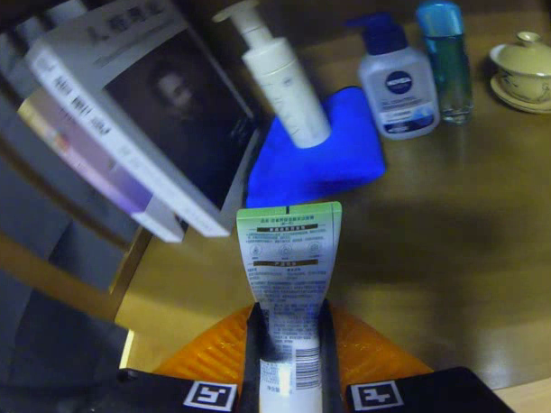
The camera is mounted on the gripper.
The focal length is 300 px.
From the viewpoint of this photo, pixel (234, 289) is 0.252 m away.
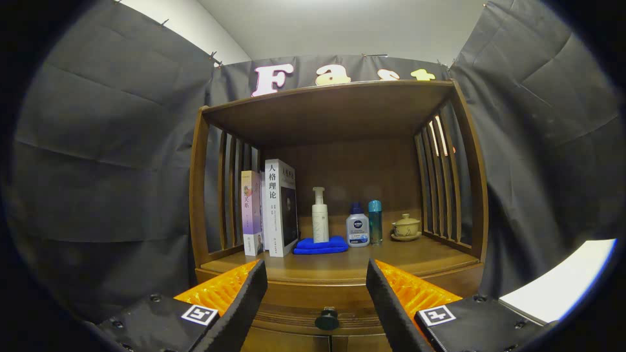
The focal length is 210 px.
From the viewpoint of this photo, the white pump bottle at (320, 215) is 0.560 m away.
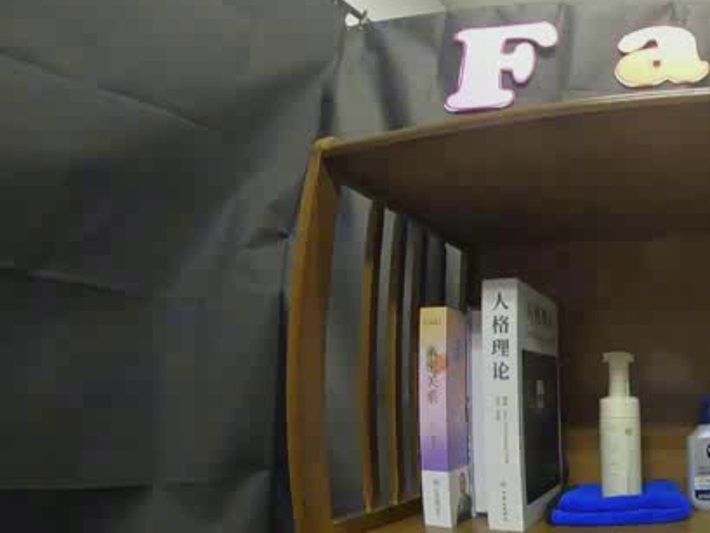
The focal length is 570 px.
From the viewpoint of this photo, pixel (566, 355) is 0.658 m away.
